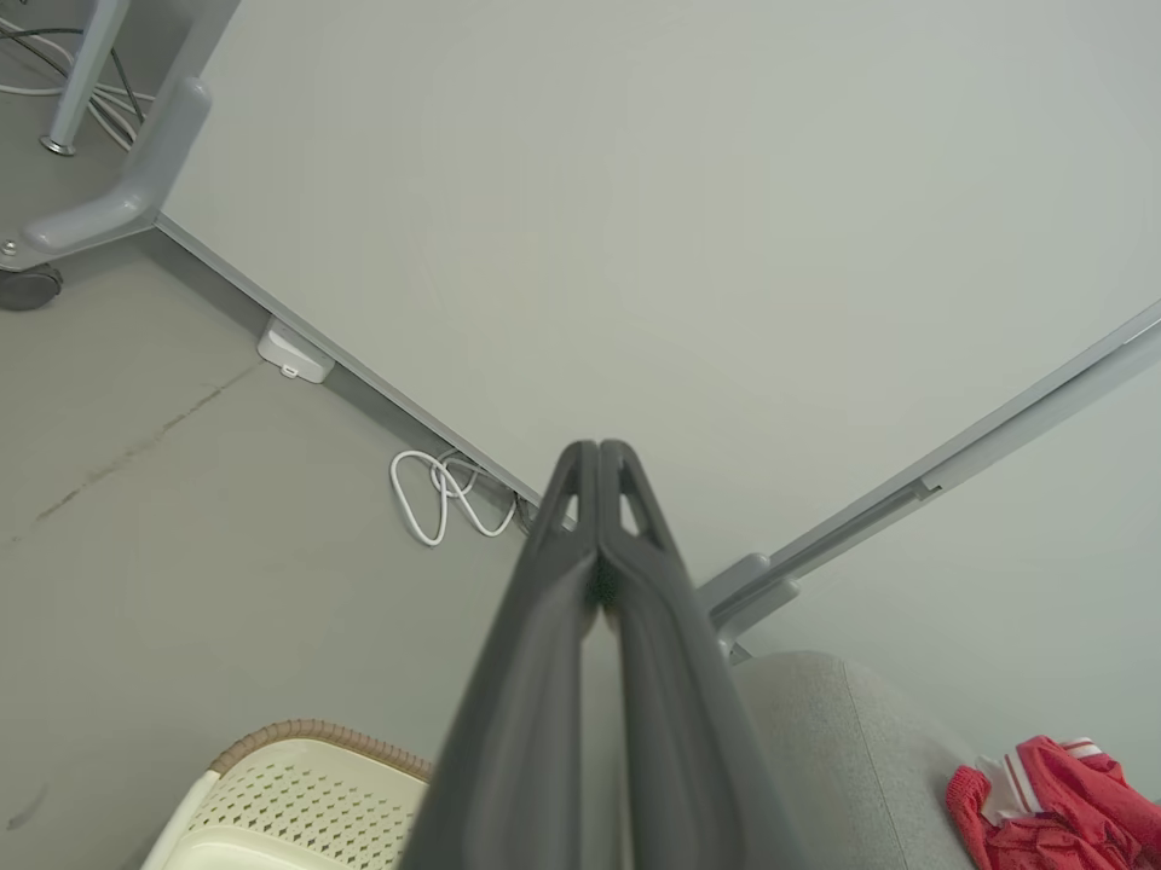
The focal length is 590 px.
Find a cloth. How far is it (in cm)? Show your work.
Pixel: (1053, 813)
Edge pixels: (946, 803), (1151, 803)
Span in the image = 1151 − 946 = 205 px
Real span ≈ 16.2 cm
Distance from the camera = focal length × real span / span in the image = 590 × 16.2 / 205 = 46.6 cm
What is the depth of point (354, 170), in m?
0.66
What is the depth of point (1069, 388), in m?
0.77
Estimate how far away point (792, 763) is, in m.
0.56
